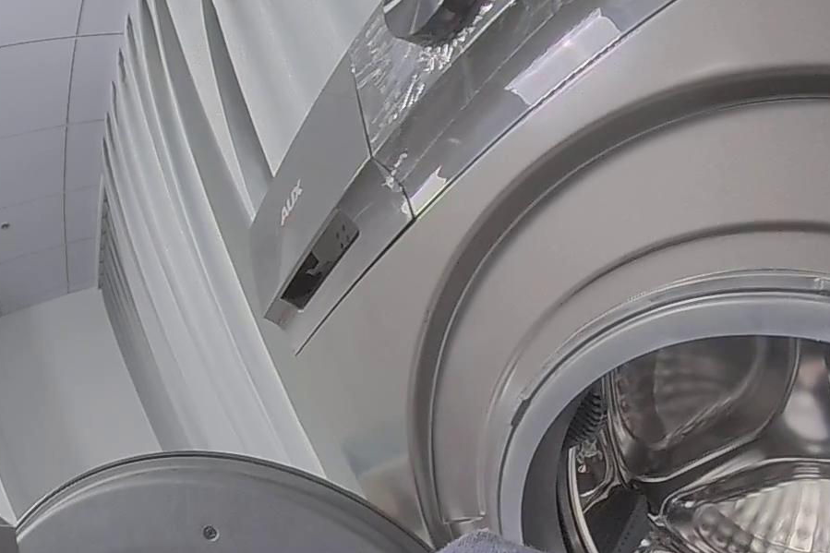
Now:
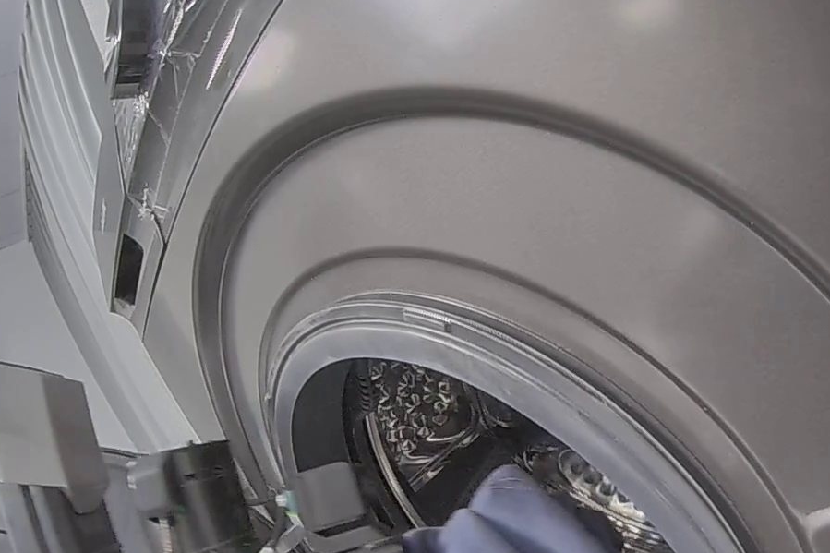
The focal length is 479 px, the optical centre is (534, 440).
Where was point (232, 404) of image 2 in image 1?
[429, 417]
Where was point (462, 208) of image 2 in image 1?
out of view
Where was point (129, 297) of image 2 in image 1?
[302, 298]
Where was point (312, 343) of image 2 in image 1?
[640, 325]
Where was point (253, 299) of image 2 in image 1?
[535, 283]
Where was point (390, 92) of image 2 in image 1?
out of view
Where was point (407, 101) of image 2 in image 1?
out of view
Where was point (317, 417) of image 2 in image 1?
[560, 428]
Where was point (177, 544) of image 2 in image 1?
moved
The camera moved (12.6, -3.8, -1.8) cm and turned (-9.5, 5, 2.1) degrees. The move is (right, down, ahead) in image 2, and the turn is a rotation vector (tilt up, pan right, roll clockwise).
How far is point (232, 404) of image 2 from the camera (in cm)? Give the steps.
Same point in image 1: (429, 417)
Lens distortion: too large to triangulate
Depth ~ 31.6 cm
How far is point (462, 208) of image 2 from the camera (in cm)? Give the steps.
Same point in image 1: out of view, so can't triangulate
Depth ~ 13.0 cm
